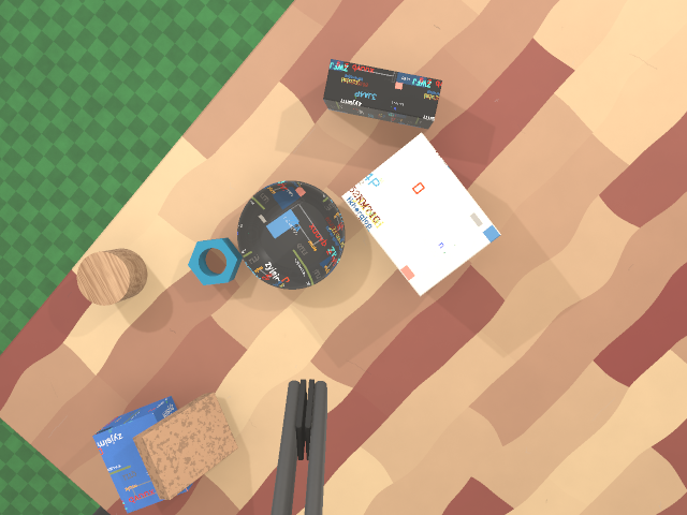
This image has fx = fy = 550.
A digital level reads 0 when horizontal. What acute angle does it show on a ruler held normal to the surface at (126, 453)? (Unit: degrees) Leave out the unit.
90
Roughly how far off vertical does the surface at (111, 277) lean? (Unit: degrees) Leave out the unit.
90
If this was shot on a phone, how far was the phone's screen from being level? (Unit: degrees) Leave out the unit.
6
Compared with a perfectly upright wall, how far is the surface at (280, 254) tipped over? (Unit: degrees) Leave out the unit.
90
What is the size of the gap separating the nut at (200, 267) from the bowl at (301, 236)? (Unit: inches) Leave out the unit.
0.3
